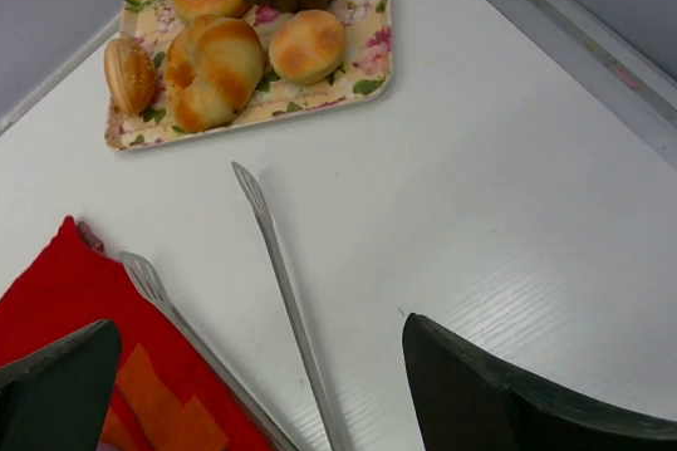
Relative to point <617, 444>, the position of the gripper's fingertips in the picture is higher.
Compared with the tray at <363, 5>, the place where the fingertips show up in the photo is lower.
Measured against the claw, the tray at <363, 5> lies right.
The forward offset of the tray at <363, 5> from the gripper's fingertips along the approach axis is 0.371 m.
